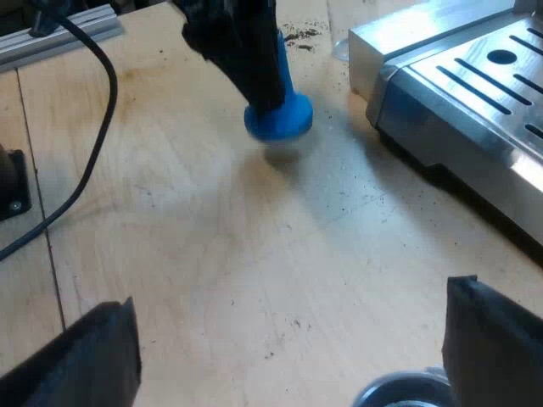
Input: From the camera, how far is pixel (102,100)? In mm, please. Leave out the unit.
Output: 492
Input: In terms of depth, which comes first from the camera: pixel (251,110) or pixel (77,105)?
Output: pixel (251,110)
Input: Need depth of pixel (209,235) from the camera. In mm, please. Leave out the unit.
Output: 348
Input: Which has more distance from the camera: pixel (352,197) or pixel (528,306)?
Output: pixel (352,197)
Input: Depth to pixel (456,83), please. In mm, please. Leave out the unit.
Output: 336
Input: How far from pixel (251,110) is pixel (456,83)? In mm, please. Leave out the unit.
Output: 136
